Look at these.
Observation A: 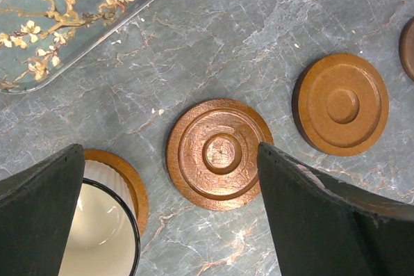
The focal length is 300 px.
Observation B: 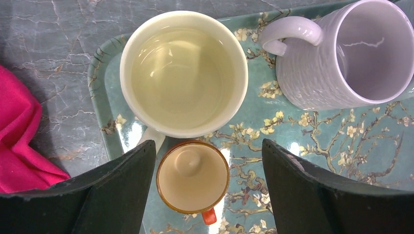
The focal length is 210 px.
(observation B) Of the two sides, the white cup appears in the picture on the right.
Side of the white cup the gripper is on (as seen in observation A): right
